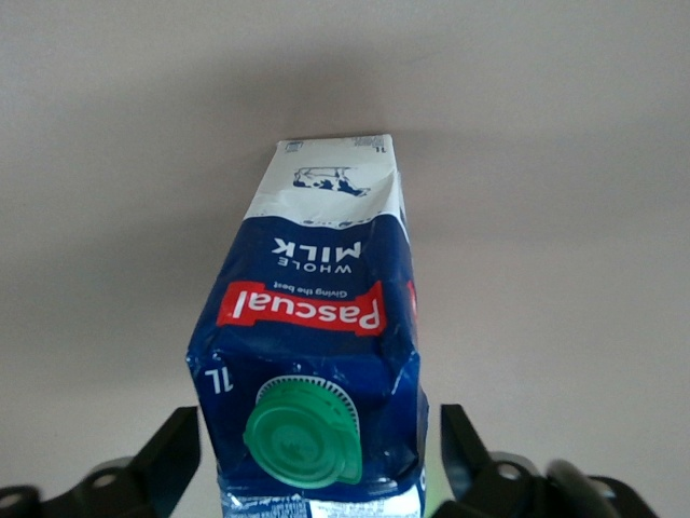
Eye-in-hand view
Could you figure out which of point <113, 25> and point <593, 189> is farther away?

point <593, 189>

distance from camera to point <83, 17>?

around 24 centimetres

hey which is further back, point <61, 336> or point <473, 202>

point <61, 336>

Estimate the distance from the camera to point <593, 219>.

around 30 centimetres

What's the camera depth reading for point <518, 239>?

around 31 centimetres

